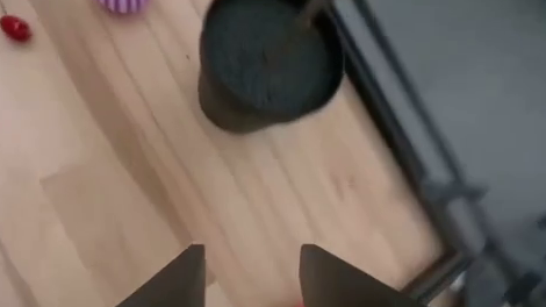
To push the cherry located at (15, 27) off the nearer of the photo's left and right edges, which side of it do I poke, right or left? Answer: right
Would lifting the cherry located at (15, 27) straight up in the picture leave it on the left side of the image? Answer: yes
